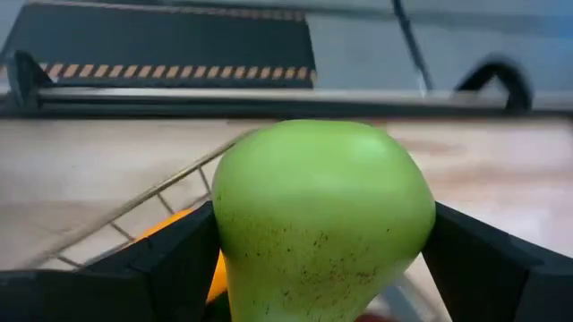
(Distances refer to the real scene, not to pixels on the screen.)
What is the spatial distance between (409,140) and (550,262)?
0.33 meters

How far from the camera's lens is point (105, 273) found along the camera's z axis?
5.7 centimetres

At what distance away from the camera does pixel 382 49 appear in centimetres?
176.2

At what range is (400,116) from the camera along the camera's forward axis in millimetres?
381

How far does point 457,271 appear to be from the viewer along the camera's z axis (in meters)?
0.08

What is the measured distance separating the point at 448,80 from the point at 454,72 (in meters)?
0.10

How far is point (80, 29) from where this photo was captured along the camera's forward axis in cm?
133.0

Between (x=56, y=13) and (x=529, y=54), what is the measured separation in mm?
2794

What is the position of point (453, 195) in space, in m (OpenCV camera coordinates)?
(0.194, 0.037, 0.340)

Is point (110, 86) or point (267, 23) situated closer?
point (110, 86)

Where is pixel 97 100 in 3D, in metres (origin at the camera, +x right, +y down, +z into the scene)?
(-0.212, -0.070, 0.317)

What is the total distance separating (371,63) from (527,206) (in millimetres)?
1499

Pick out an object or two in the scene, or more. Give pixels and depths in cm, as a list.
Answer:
- green pear (323, 179): 7.6 cm

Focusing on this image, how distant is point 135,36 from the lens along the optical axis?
138.1 cm

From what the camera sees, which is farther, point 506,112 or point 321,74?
point 321,74

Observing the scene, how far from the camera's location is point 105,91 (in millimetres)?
325

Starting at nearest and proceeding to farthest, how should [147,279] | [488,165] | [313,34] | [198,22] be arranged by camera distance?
[147,279], [488,165], [198,22], [313,34]

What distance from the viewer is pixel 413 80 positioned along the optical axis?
1.68 m
